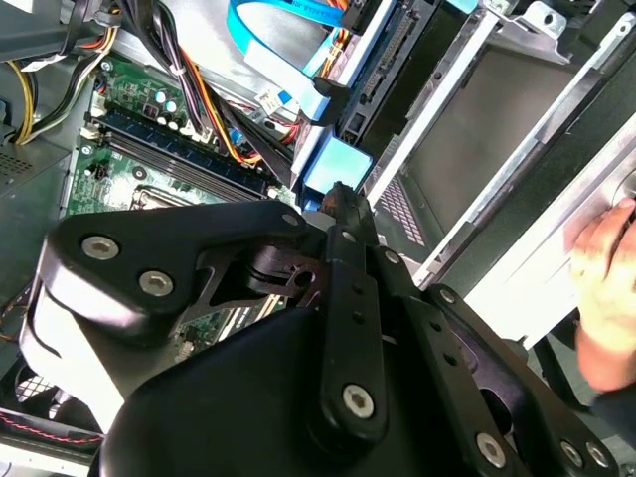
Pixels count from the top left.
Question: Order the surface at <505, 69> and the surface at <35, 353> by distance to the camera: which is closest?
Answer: the surface at <35, 353>

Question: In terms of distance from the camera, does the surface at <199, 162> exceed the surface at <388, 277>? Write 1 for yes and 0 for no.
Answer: 1

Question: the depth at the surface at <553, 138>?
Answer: 158 mm

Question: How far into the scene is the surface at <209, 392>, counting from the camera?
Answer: 61 mm

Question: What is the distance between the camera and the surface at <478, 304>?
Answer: 431 mm

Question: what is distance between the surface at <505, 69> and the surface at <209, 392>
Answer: 256 mm

